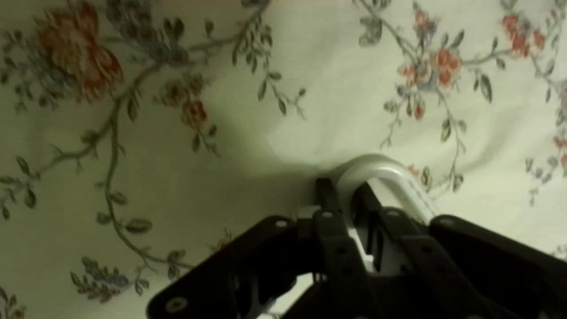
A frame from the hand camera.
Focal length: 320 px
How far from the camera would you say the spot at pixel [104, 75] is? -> about 133 millimeters
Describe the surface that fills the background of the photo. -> It is a pale fabric printed with flowers, leaves and winding stems.
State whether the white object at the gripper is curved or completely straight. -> Curved, with a rounded bend
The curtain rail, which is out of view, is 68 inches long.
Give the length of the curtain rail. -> The curtain rail is 68 inches long.
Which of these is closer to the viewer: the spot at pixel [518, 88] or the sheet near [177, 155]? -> the sheet near [177, 155]
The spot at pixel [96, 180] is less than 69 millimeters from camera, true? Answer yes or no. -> no
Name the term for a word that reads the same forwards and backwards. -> A word that reads the same in both directions is called a palindrome.
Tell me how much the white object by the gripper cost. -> Can't tell from the photo
